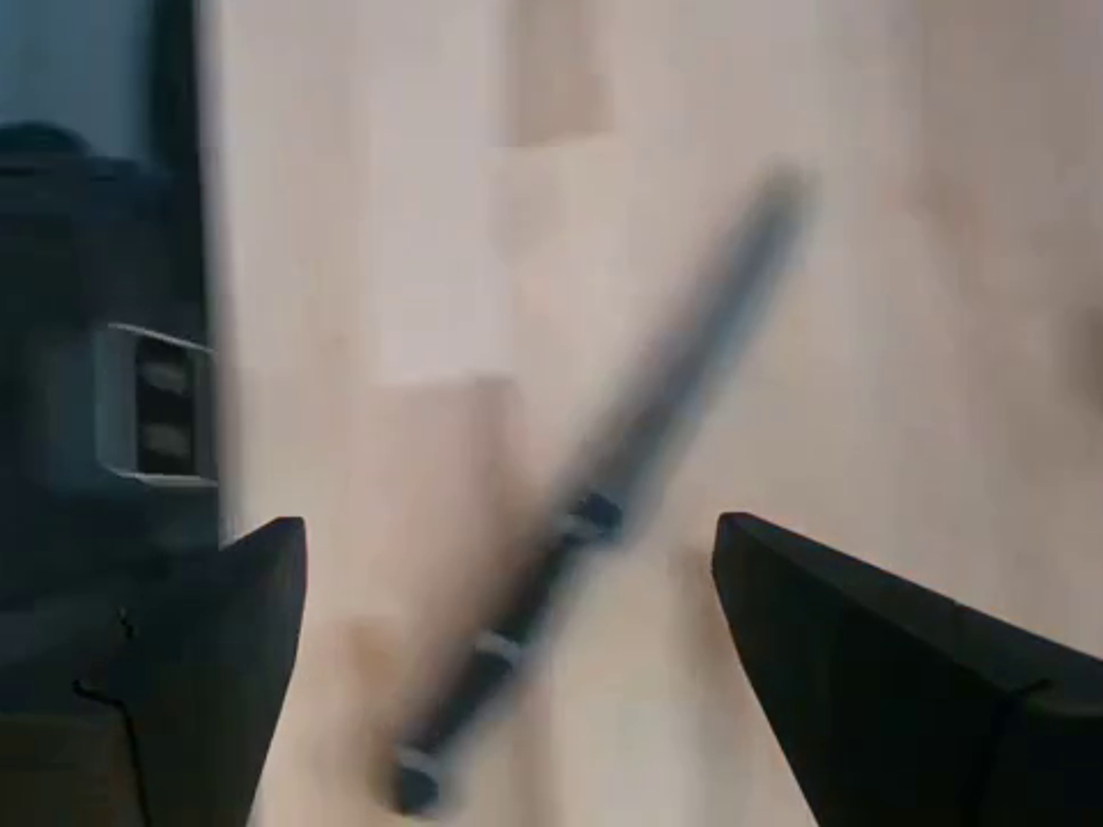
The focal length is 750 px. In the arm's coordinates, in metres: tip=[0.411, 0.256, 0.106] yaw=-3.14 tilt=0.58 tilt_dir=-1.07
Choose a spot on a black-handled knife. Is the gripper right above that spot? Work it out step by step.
Black-handled knife: pixel (600, 508)
Going straight down, the gripper lands at: (602, 531)
Gap right in the image ≈ -0.001 m
Gap up in the image ≈ 0.006 m
Image right, in the arm's axes = (cos(yaw), sin(yaw)) = (cos(-3.14), sin(-3.14)) = (-1.000, -0.002)
Image up, in the arm's axes = (-sin(yaw), cos(yaw)) = (0.002, -1.000)
Move = gap right × image right + gap up × image up = -0.001 × (-1.000, -0.002) + 0.006 × (0.002, -1.000) = (0.001, -0.006) m
Goal = tip + move = (0.411, 0.256) + (0.001, -0.006) = (0.412, 0.250) m
Distance to move = √(0.001² + (-0.006)²) = 0.006 m
Lined up (within 0.02 m)? 0.006 < 0.02, so yes
